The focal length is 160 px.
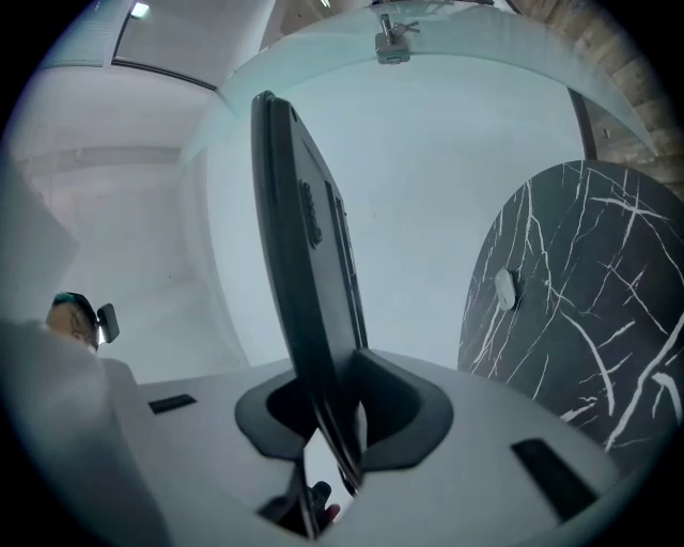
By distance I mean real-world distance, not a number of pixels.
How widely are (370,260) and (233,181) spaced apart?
41.92 inches

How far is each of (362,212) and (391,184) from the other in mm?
166

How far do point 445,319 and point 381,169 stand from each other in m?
0.717

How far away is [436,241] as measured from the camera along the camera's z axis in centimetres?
59.2

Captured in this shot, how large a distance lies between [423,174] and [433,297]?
1.680 ft

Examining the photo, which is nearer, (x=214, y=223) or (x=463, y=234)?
(x=463, y=234)

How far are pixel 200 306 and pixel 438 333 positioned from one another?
2.656m

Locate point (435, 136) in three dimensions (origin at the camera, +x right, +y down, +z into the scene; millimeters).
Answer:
(344, -518, 468)

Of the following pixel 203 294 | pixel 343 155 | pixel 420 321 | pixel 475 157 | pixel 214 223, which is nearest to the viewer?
pixel 475 157

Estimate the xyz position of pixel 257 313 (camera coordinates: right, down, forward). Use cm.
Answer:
(-71.5, 34.8, 117.6)

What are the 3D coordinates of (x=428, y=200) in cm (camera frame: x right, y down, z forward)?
(31.7, -27.2, 55.9)

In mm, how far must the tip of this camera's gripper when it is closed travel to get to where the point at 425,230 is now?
625

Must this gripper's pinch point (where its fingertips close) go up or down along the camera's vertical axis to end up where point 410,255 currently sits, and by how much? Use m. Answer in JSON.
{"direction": "up", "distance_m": 0.113}

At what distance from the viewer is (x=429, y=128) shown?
46.6cm

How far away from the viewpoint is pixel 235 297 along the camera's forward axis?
4.082ft

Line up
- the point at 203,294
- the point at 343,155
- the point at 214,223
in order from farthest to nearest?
the point at 203,294 > the point at 214,223 > the point at 343,155

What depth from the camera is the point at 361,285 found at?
2.538ft

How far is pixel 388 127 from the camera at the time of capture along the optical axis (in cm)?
52.2

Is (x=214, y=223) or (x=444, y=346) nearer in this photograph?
(x=444, y=346)

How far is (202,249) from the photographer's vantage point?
132.7 centimetres

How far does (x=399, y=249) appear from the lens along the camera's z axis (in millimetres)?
660

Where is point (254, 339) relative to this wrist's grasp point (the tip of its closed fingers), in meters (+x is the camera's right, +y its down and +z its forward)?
(-0.849, 0.594, 1.222)

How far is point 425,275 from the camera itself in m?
0.645

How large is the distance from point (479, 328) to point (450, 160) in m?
0.616

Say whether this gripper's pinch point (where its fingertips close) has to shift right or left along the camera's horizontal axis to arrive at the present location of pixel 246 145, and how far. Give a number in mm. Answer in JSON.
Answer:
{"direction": "left", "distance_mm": 631}

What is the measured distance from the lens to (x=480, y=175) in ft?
1.473

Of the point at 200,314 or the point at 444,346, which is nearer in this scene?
the point at 444,346
